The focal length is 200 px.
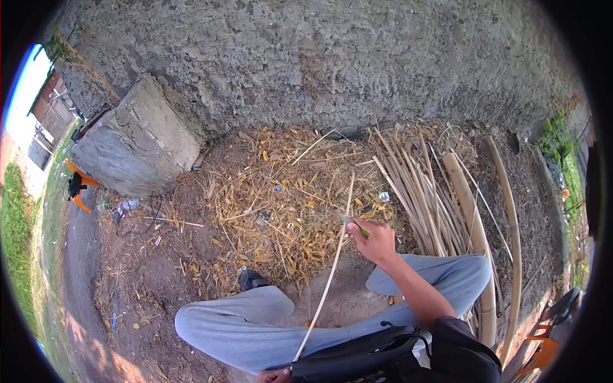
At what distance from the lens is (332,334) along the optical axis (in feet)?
1.242

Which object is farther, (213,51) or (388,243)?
(213,51)

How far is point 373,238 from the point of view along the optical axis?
1.311ft

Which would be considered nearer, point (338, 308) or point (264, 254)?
point (338, 308)

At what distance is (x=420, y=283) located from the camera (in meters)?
0.337

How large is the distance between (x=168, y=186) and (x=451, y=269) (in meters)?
1.272

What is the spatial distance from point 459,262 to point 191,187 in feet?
3.719

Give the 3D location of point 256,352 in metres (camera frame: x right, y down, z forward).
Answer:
(-0.099, 0.369, 0.333)

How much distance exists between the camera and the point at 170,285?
0.775 metres

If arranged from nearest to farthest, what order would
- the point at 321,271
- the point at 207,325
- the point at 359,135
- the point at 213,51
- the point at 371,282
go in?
the point at 207,325
the point at 213,51
the point at 371,282
the point at 321,271
the point at 359,135

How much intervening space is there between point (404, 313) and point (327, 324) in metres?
0.415

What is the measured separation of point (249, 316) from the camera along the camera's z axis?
46.6 cm

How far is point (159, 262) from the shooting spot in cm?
82.0

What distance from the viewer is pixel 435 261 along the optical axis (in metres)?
0.490

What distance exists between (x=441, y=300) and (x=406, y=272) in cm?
11.2

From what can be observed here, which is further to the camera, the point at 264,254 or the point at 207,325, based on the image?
the point at 264,254

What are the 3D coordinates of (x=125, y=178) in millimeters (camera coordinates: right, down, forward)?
(-966, -72, 771)

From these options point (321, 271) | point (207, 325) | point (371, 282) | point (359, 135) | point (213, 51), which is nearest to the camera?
point (207, 325)

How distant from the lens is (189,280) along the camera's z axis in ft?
2.582

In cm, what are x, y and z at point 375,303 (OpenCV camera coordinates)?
(30.8, 45.6, 67.3)

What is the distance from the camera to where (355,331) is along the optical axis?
0.377 metres

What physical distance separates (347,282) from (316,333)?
386mm

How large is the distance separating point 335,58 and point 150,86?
77.0cm
